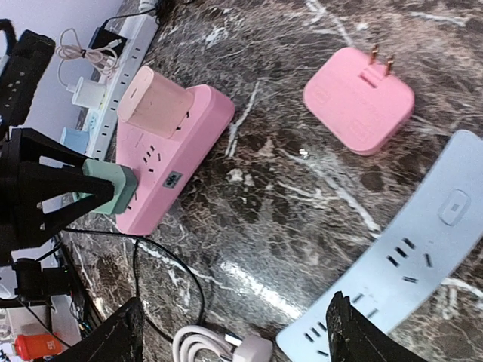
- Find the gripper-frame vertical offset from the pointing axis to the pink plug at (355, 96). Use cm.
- Shift 7.3cm up.
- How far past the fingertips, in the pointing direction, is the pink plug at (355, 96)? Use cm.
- About 9.2cm along the axis.
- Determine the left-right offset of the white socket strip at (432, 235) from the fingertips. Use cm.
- That's 9.9cm right.
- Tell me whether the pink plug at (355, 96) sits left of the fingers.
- no
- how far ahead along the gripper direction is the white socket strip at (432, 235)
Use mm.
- The white socket strip at (432, 235): 19mm.
